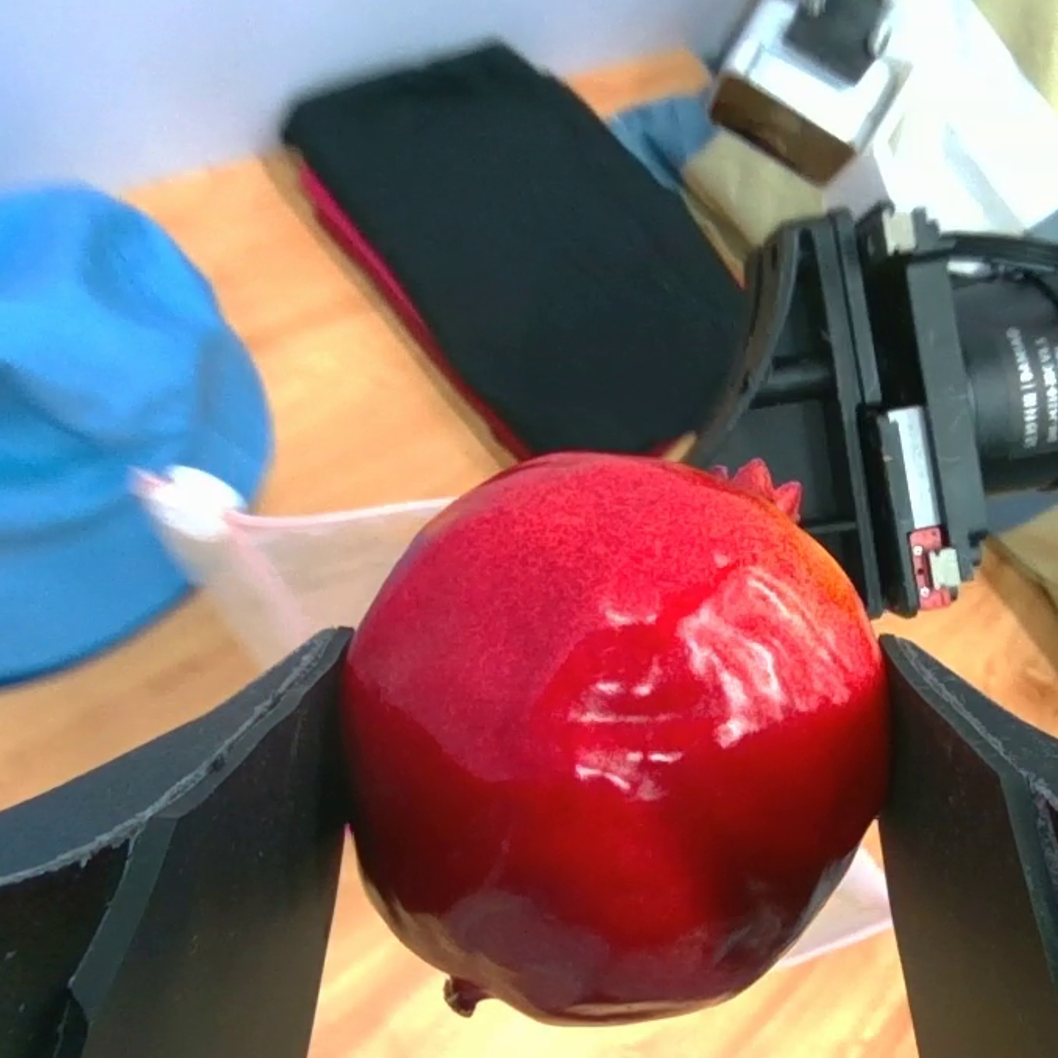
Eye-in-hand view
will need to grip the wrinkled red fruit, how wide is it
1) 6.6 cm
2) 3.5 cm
1) 6.6 cm
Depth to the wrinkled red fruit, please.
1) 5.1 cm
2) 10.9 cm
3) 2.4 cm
2) 10.9 cm
